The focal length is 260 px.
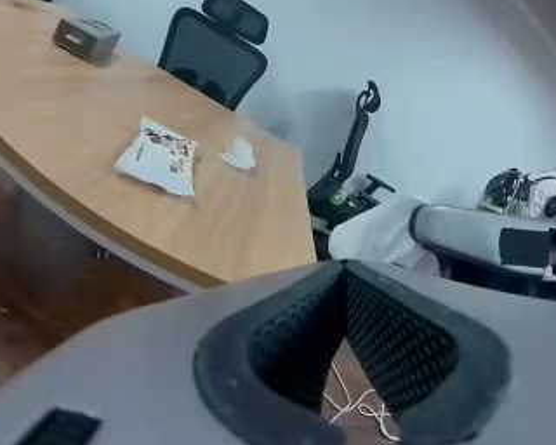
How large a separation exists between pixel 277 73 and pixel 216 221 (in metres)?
1.488

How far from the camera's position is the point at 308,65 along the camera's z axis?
1.492 meters

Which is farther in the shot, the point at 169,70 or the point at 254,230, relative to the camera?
the point at 169,70

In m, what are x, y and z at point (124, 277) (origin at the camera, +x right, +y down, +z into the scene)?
(-0.612, 0.242, 1.064)

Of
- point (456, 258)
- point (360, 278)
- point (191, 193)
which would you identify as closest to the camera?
point (360, 278)

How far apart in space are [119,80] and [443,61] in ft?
6.450

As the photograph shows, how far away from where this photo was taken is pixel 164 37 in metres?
1.435

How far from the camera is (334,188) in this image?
1512mm

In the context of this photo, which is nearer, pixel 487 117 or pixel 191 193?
pixel 191 193

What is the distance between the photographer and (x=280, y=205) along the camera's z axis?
1.786 ft

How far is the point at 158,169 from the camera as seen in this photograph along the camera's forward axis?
372 mm

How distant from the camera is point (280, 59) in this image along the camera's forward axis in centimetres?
148.6

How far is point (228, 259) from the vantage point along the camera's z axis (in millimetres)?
343

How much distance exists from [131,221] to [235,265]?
0.131 meters

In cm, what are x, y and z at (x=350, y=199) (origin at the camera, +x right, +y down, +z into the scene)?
(44.7, -13.5, 161.4)

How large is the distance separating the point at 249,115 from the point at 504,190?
199.8 cm

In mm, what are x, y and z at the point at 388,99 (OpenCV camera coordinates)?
(762, -833, 1572)

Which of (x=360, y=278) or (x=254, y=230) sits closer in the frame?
(x=360, y=278)

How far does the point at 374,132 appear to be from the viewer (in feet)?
5.577

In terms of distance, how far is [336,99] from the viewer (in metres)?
1.598

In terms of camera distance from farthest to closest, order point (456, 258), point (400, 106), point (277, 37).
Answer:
1. point (400, 106)
2. point (277, 37)
3. point (456, 258)

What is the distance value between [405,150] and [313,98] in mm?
809

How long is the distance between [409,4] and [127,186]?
1.956 metres
